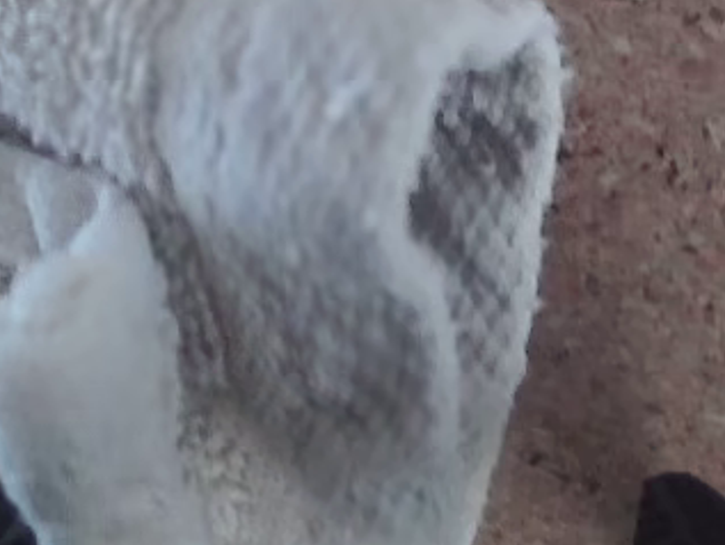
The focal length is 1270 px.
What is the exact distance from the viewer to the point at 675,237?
0.10m

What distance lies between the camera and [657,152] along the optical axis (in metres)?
0.10

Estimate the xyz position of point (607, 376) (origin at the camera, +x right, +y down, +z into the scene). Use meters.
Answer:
(0.021, 0.009, 0.108)

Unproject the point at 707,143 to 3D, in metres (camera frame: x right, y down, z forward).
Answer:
(0.029, -0.011, 0.101)

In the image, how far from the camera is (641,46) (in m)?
0.10

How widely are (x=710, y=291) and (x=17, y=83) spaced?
0.192 ft

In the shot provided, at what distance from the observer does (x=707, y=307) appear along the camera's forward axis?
4.08 inches

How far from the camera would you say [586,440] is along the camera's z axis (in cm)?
10.9

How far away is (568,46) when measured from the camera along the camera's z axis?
103 mm

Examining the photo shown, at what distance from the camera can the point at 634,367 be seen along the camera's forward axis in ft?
0.35

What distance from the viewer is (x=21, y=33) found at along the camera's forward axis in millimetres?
88

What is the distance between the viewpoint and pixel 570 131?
0.10m

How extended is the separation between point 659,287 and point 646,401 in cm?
1.0

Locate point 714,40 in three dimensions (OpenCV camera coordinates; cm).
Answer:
(2.9, -1.9, 9.9)
